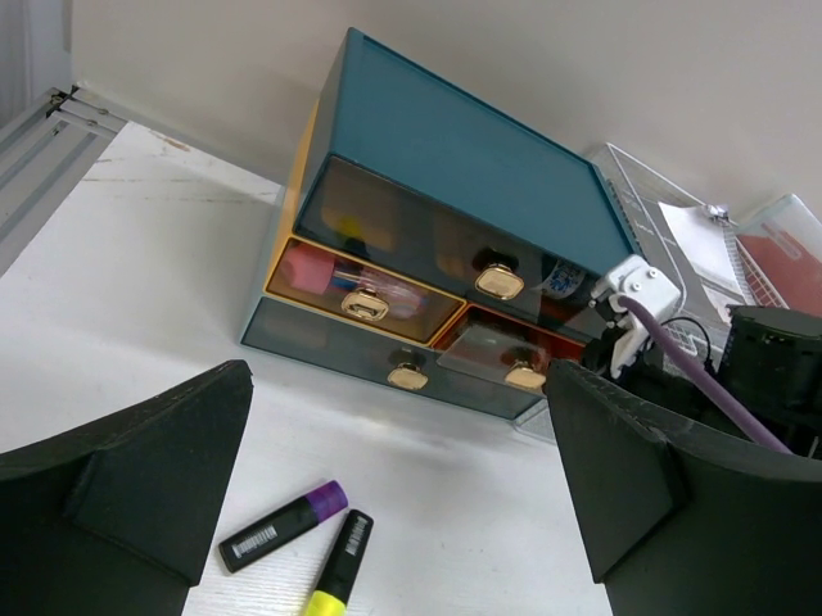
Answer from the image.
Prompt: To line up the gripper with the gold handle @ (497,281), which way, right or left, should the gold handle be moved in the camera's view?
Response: left

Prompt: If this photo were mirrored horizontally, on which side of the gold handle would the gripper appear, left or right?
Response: right

